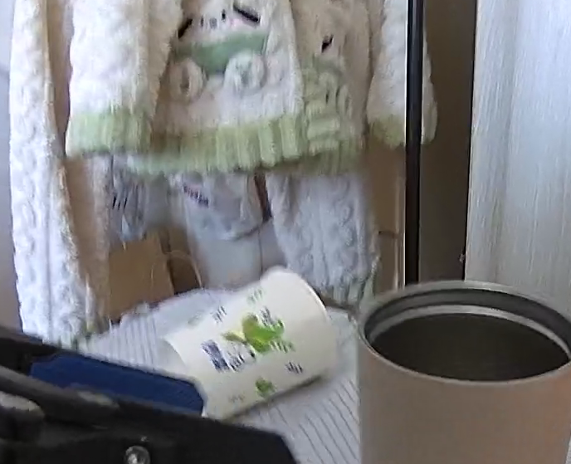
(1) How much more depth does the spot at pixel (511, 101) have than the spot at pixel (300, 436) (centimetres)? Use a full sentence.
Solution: The range offset of the spot at pixel (511, 101) beyond the spot at pixel (300, 436) is 52.0cm.
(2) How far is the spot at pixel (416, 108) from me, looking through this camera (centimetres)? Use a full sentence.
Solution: Relative to the camera, the spot at pixel (416, 108) sits at a depth of 68.0cm.
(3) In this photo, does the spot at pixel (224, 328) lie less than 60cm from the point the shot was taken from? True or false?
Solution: true
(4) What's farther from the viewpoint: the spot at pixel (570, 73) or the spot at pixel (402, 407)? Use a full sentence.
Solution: Out of the spot at pixel (570, 73) and the spot at pixel (402, 407), the one further from the camera is the spot at pixel (570, 73).
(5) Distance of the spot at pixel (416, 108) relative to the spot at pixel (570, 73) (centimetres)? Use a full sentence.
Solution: Going straight from the spot at pixel (570, 73) to the spot at pixel (416, 108) covers 26.0cm.
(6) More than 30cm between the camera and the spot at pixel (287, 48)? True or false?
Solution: true
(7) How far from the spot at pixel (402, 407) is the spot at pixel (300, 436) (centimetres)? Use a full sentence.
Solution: Going straight from the spot at pixel (300, 436) to the spot at pixel (402, 407) covers 14.5cm.
